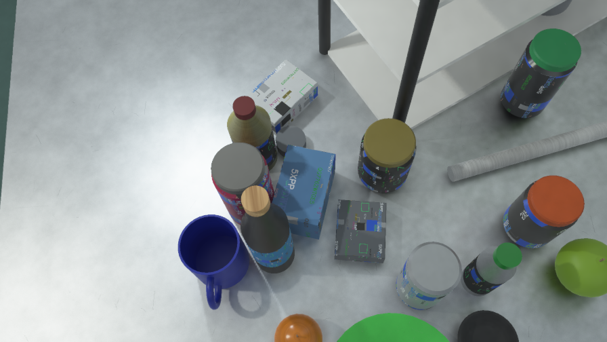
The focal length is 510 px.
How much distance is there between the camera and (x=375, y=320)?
703 mm

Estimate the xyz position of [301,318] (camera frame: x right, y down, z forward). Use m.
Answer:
(-0.002, 0.194, 0.677)

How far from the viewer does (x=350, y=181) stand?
0.807 meters

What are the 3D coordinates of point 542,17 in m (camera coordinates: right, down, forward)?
(0.423, -0.271, 0.908)

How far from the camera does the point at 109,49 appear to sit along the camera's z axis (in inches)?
36.63

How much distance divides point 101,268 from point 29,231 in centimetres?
13.6

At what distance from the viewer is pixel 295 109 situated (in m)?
0.832

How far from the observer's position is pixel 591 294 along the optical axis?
67.9 cm

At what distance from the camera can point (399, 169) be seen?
71.7cm

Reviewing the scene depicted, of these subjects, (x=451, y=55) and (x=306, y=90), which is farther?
(x=306, y=90)

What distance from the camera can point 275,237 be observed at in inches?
24.34

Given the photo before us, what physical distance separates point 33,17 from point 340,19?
0.576 meters

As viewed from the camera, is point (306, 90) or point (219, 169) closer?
point (219, 169)

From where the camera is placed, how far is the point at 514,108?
823mm

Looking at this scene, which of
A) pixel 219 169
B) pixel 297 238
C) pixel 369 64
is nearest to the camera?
pixel 219 169

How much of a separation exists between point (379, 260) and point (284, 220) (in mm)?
183

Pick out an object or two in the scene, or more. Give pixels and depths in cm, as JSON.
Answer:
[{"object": "jar", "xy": [543, 211], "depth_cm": 65.8}, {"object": "box", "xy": [360, 231], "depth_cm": 74.4}, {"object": "can", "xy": [428, 275], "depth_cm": 62.1}]

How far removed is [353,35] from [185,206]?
415 mm
